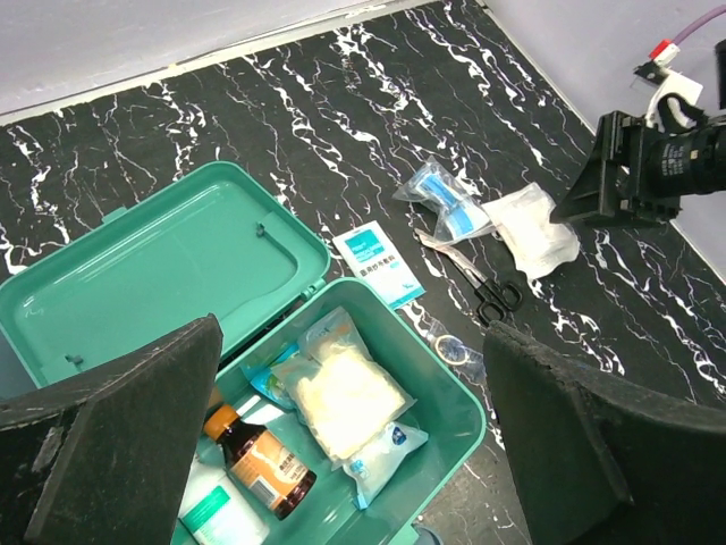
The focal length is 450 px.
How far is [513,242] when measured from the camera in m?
0.518

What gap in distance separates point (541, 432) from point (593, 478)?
2.2 centimetres

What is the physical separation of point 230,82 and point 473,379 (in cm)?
45.0

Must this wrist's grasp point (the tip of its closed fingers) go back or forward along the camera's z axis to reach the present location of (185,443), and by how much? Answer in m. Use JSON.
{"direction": "back", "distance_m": 0.028}

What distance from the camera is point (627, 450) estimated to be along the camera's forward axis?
7.0 centimetres

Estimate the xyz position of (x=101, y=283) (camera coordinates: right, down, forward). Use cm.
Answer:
(-20.0, 0.6, 34.8)

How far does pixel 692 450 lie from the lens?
0.057 metres

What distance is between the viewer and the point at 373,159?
54.2 cm

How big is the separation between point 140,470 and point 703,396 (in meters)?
0.611

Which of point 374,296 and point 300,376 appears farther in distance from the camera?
point 300,376

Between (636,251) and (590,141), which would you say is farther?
(590,141)

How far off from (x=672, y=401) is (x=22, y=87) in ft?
2.039

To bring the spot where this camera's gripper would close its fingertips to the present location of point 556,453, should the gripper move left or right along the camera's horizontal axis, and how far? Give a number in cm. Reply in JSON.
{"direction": "right", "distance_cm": 4.5}

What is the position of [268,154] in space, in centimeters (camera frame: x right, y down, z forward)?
(-10.0, -13.9, 51.5)

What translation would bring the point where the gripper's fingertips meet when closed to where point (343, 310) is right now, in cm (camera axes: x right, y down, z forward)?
(-0.8, 1.1, 23.5)

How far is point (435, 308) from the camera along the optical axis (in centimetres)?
48.1

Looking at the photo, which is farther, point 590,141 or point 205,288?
point 590,141

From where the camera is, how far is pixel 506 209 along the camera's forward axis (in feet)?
1.748

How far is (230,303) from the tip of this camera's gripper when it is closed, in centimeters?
21.8

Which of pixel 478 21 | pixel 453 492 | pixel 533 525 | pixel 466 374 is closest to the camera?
pixel 533 525

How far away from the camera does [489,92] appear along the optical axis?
2.050 ft

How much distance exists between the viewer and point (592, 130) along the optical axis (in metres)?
0.640

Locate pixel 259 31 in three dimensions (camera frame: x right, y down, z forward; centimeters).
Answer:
(-12.7, -32.4, 58.5)

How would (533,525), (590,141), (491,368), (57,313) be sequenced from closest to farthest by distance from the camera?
(533,525) → (491,368) → (57,313) → (590,141)

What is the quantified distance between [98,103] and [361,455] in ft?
1.551

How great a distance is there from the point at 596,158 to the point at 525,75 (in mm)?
278

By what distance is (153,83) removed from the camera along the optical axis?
0.524m
